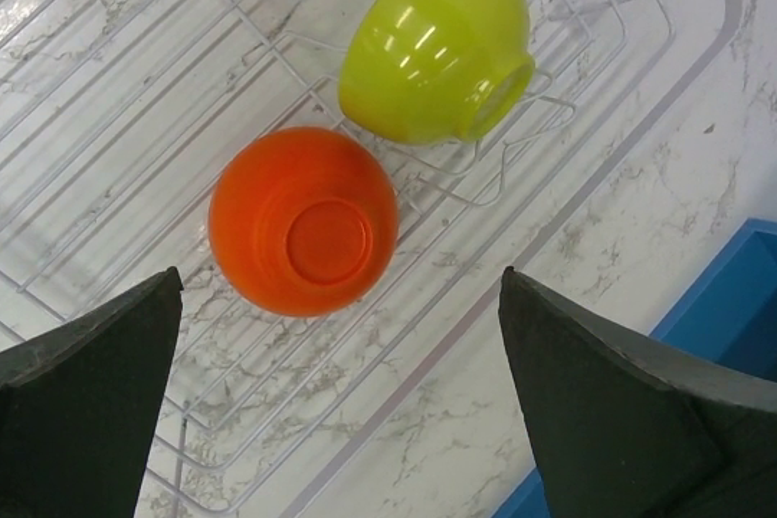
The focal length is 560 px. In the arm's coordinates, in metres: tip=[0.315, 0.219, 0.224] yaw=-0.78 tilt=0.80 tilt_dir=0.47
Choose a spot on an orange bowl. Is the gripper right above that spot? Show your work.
Orange bowl: pixel (305, 215)
Going straight down, the gripper lands at: (256, 218)
Gap right in the image ≈ 0.023 m
Gap up in the image ≈ 0.003 m
Image right, in the arm's axes = (cos(yaw), sin(yaw)) = (cos(-0.78), sin(-0.78)) = (0.711, -0.703)
Image up, in the arm's axes = (-sin(yaw), cos(yaw)) = (0.703, 0.711)
Move = gap right × image right + gap up × image up = 0.023 × (0.711, -0.703) + 0.003 × (0.703, 0.711) = (0.018, -0.014) m
Goal = tip + move = (0.315, 0.219) + (0.018, -0.014) = (0.333, 0.205) m
Distance to move = √(0.018² + (-0.014)²) = 0.023 m
Lined up (within 0.02 m)? 0.023 ≥ 0.02, so no
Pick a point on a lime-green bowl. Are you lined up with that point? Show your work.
Lime-green bowl: pixel (439, 64)
Going straight down, the gripper lands at: (256, 218)
Gap right in the image ≈ 0.076 m
Gap up in the image ≈ 0.072 m
Image right, in the arm's axes = (cos(yaw), sin(yaw)) = (cos(-0.78), sin(-0.78)) = (0.711, -0.703)
Image up, in the arm's axes = (-sin(yaw), cos(yaw)) = (0.703, 0.711)
Move = gap right × image right + gap up × image up = 0.076 × (0.711, -0.703) + 0.072 × (0.703, 0.711) = (0.105, -0.002) m
Goal = tip + move = (0.315, 0.219) + (0.105, -0.002) = (0.420, 0.217) m
Distance to move = √(0.105² + (-0.002)²) = 0.105 m
Lined up (within 0.02 m)? 0.105 ≥ 0.02, so no
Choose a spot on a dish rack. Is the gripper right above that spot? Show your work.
Dish rack: pixel (94, 42)
Going straight down, the gripper lands at: (256, 218)
Gap right in the image ≈ -0.078 m
Gap up in the image ≈ 0.094 m
Image right, in the arm's axes = (cos(yaw), sin(yaw)) = (cos(-0.78), sin(-0.78)) = (0.711, -0.703)
Image up, in the arm's axes = (-sin(yaw), cos(yaw)) = (0.703, 0.711)
Move = gap right × image right + gap up × image up = -0.078 × (0.711, -0.703) + 0.094 × (0.703, 0.711) = (0.011, 0.122) m
Goal = tip + move = (0.315, 0.219) + (0.011, 0.122) = (0.326, 0.341) m
Distance to move = √(0.011² + 0.122²) = 0.122 m
Lined up (within 0.02 m)? 0.122 ≥ 0.02, so no
